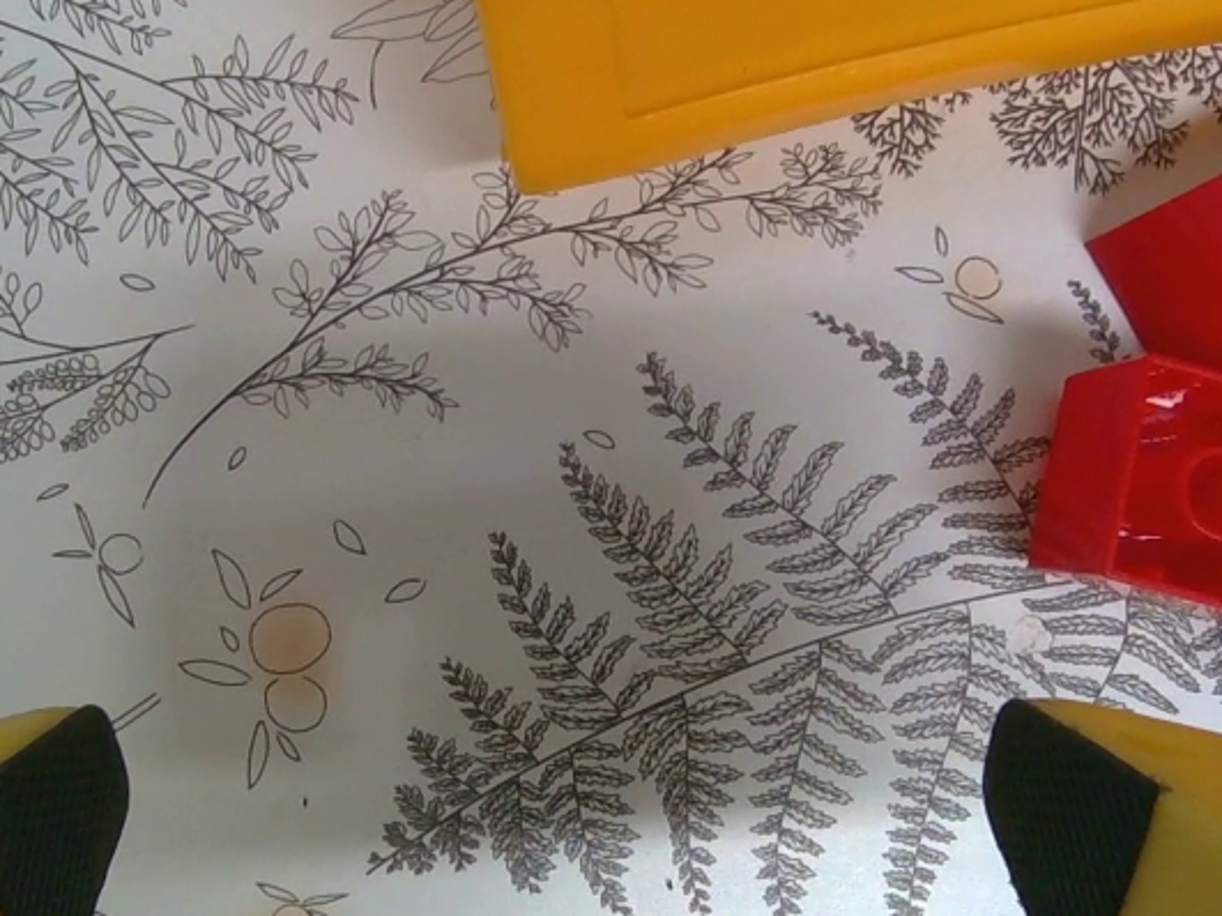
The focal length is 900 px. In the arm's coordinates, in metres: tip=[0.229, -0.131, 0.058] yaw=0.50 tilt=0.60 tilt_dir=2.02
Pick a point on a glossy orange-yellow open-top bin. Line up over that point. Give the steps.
Glossy orange-yellow open-top bin: pixel (650, 42)
Spot straight below the gripper: (544, 680)
Offset right in the image ≈ 0.014 m
Offset up in the image ≈ 0.082 m
Image right, in the arm's axes = (cos(yaw), sin(yaw)) = (cos(0.50), sin(0.50)) = (0.878, 0.479)
Image up, in the arm's axes = (-sin(yaw), cos(yaw)) = (-0.479, 0.878)
Move = offset right * image right + offset up * image up = 0.014 * (0.878, 0.479) + 0.082 * (-0.479, 0.878) = (-0.027, 0.079) m
Goal = tip + move = (0.229, -0.131) + (-0.027, 0.079) = (0.202, -0.052) m
Length of the move = sqrt((-0.027)^2 + 0.079^2) = 0.083 m
Lined up already (within 0.02 m)? 0.083 >= 0.02, so no
